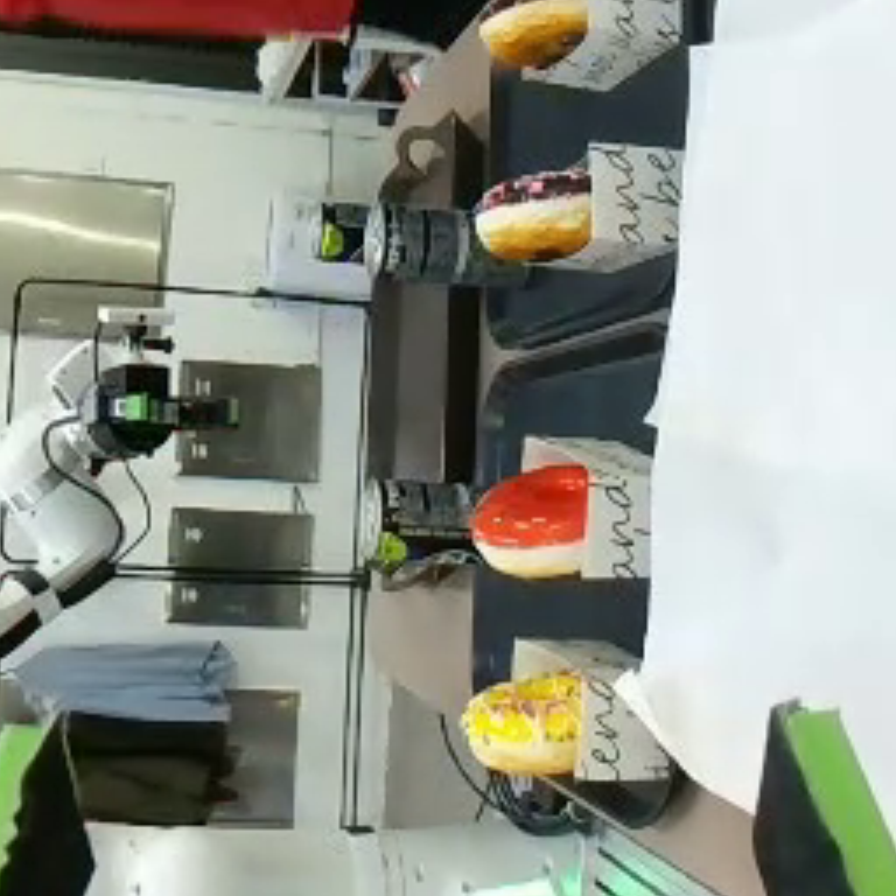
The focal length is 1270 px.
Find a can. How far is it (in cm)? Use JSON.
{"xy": [414, 516], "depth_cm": 103.5}
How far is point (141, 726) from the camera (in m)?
4.468
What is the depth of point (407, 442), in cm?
108.1
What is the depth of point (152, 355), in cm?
123.0
